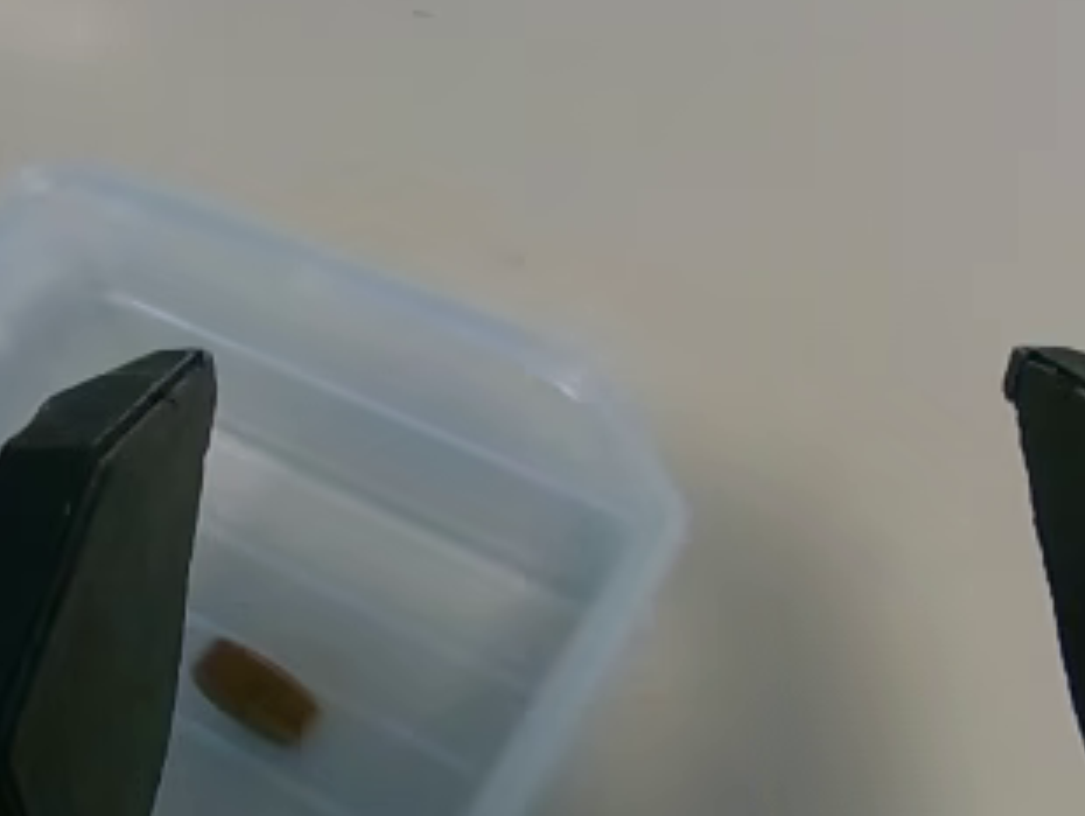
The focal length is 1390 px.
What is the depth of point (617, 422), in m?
0.215
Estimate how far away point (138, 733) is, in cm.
9.8
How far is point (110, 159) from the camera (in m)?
0.274
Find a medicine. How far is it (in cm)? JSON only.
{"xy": [253, 695], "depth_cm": 19.1}
